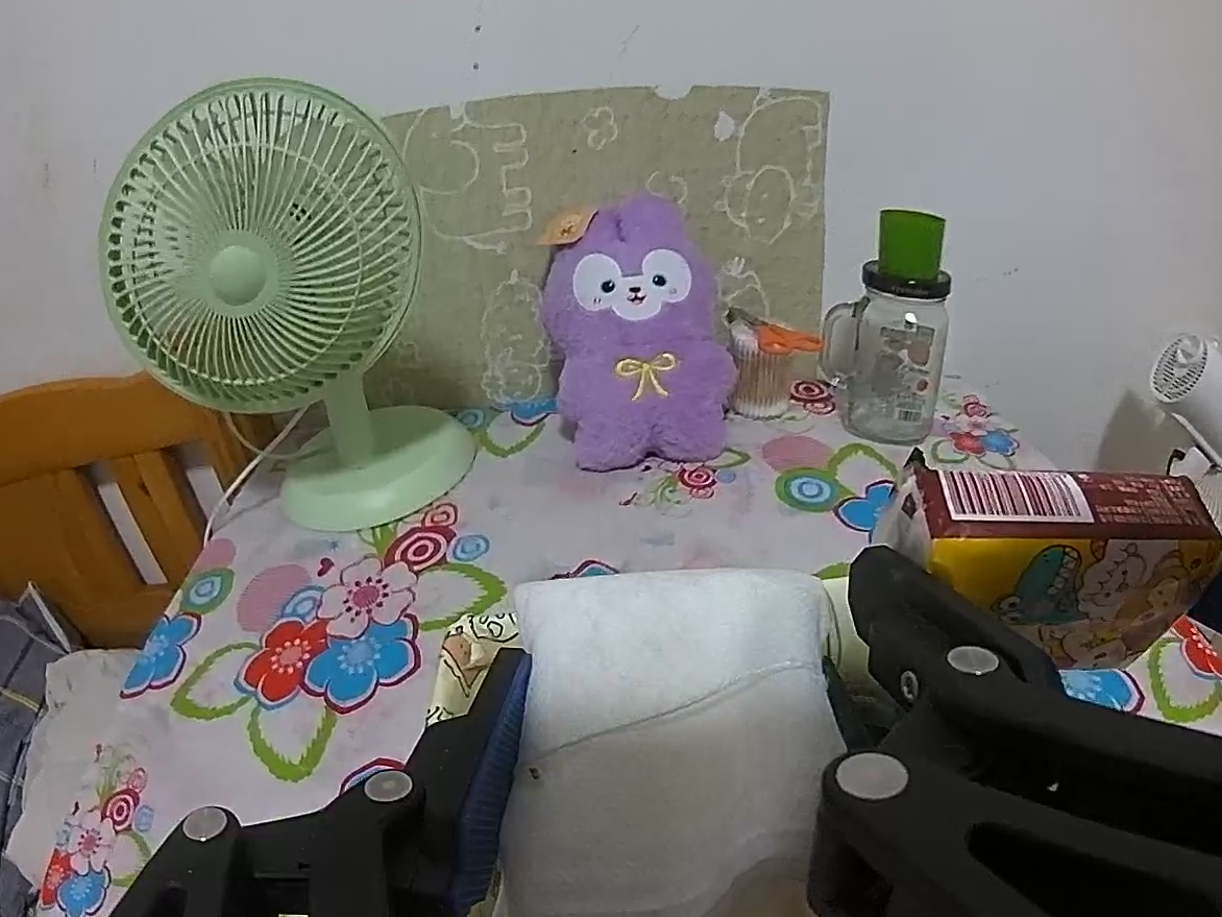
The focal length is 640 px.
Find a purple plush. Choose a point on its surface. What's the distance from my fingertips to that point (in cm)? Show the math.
Where the fingertips would meet: at (658, 667), depth ~ 13.1 cm
Purple plush: at (632, 290), depth ~ 46.4 cm
Ahead = object depth - fingertip depth = 46.4 - 13.1 = 33.3 cm
Right of the fingertips ~ -2.0 cm
Down from the fingertips ~ -19.1 cm
Total distance = sqrt(ahead**2 + right**2 + down**2) = sqrt(33.3**2 + (-2.0)**2 + (-19.1)**2) = 38.4 cm
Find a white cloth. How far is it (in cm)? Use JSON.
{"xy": [679, 743], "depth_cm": 9.5}
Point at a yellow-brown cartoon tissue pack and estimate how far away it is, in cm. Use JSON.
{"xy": [1090, 563], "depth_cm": 9.9}
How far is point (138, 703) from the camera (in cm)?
29.0
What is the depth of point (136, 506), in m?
0.56
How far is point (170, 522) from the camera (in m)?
0.58
